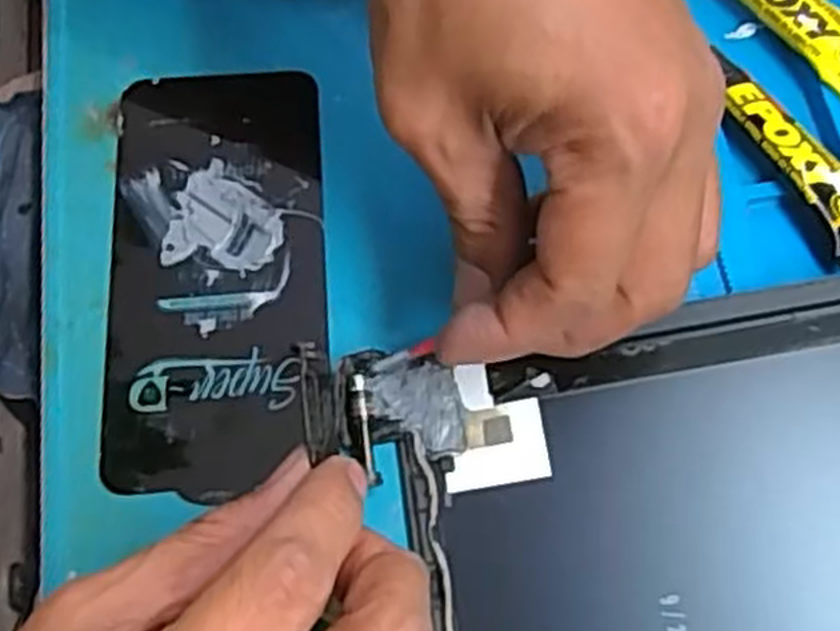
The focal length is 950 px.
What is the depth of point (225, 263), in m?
0.306
